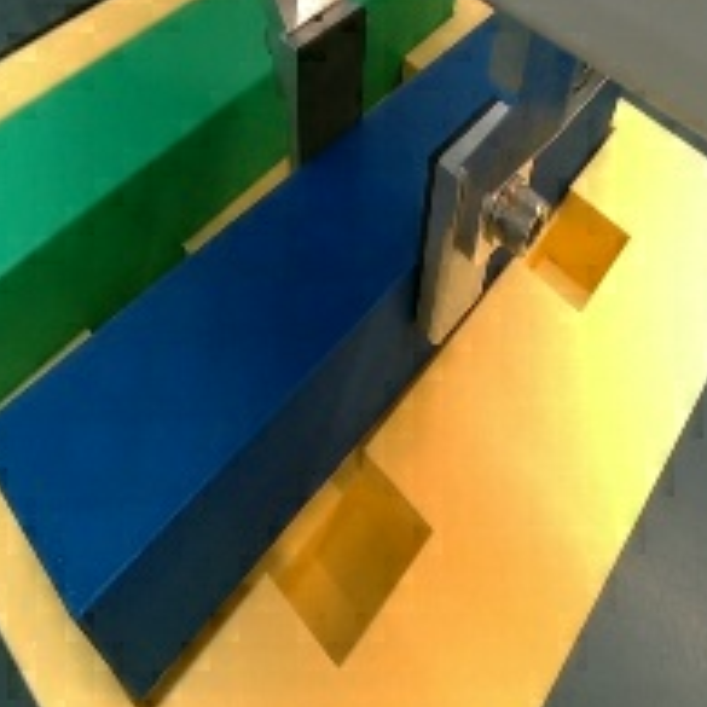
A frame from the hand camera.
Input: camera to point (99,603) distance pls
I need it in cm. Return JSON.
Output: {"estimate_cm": 9.0}
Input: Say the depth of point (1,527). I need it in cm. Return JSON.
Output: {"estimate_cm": 12.9}
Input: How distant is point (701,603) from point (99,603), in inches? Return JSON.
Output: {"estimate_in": 7.2}
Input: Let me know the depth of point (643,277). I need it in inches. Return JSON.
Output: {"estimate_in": 6.8}
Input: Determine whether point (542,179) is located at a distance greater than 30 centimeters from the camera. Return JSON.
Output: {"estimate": false}
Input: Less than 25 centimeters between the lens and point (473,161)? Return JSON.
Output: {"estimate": true}
